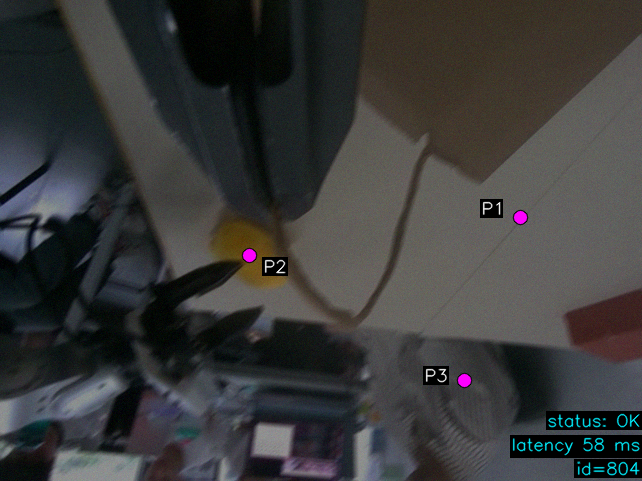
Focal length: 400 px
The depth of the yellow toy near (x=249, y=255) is 17 in.
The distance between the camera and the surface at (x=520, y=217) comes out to 17 in.
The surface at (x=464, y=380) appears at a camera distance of 38 in.
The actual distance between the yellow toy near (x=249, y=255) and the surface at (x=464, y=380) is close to 30 in.
